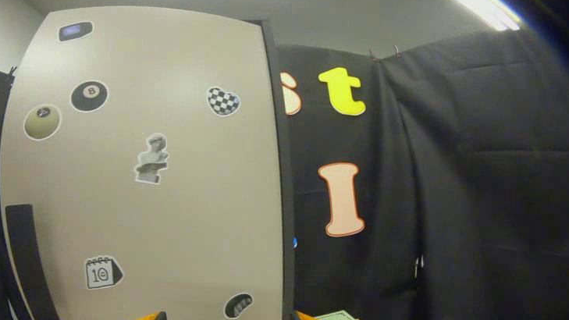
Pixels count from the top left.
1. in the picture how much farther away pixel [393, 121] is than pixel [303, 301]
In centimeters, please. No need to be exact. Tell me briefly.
Just about 28 centimetres.
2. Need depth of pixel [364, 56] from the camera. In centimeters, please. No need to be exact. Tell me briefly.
About 120 centimetres.
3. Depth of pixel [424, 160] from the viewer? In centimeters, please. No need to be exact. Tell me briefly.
Looks like 89 centimetres.
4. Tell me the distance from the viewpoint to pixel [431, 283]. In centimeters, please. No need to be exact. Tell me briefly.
Roughly 68 centimetres from the viewpoint.
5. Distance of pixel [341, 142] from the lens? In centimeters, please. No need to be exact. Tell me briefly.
Roughly 99 centimetres from the viewpoint.
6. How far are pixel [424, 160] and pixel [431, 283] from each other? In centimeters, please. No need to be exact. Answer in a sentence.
My estimate is 52 centimetres.
